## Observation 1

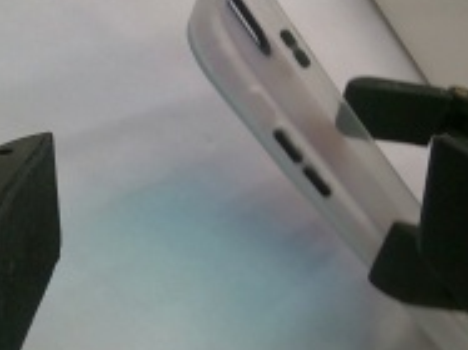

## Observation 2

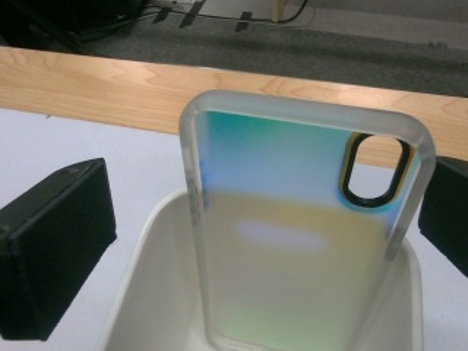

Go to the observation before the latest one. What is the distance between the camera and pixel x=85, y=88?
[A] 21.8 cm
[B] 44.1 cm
[A]
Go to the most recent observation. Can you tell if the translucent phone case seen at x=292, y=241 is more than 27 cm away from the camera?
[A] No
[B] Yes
[A]
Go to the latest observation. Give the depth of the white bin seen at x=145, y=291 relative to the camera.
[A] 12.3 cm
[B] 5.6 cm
[A]
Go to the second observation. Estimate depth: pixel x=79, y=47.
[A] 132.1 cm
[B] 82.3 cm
[A]
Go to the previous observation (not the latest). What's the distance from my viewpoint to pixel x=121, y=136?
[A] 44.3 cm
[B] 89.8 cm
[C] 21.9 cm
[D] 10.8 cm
[C]
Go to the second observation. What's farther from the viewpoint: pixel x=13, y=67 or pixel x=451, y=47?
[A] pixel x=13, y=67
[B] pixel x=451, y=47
[B]
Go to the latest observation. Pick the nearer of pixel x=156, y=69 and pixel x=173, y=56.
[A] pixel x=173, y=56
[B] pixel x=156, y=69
[B]
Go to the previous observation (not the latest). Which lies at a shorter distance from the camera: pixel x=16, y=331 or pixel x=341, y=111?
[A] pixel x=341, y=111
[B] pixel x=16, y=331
[B]
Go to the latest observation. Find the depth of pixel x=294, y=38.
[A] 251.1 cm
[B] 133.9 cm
[B]
